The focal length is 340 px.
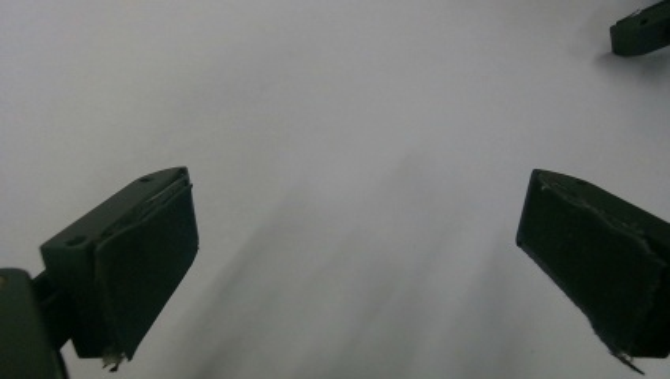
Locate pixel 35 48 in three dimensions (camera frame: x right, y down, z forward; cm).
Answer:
(-14.0, -6.6, 16.0)

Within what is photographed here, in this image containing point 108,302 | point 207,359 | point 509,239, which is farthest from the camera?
point 509,239

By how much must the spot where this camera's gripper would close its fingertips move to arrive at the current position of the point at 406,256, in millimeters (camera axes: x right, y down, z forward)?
(23, 31, 26)

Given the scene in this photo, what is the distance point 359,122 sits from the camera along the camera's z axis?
154 mm

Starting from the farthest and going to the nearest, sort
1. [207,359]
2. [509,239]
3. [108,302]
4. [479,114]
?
[479,114] → [509,239] → [207,359] → [108,302]

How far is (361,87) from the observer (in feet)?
0.529

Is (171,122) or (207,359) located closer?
(207,359)

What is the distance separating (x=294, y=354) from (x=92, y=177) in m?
0.107

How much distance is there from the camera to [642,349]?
62mm

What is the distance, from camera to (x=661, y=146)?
16.2 centimetres

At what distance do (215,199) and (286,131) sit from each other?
0.042m

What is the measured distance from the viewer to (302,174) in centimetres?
14.3

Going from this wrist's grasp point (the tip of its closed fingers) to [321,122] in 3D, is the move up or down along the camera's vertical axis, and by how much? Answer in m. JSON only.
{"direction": "up", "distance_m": 0.025}

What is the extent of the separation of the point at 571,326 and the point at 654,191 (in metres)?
0.078

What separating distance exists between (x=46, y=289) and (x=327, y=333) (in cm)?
8.5

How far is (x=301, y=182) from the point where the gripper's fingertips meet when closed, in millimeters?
39

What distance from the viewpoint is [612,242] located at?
0.219 ft

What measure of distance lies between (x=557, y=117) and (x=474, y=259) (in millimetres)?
85

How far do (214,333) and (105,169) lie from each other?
3.18 inches

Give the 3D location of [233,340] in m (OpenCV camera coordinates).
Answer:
(-0.036, 0.053, 0.119)

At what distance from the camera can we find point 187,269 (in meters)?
0.089

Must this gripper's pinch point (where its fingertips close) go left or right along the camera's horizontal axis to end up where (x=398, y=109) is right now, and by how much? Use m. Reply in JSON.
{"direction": "right", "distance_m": 0.025}

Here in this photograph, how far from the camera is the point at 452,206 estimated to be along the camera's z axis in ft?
0.469

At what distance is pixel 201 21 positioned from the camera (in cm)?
17.2

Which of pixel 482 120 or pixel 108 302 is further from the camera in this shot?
pixel 482 120

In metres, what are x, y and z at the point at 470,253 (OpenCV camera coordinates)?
(0.054, 0.025, 0.136)
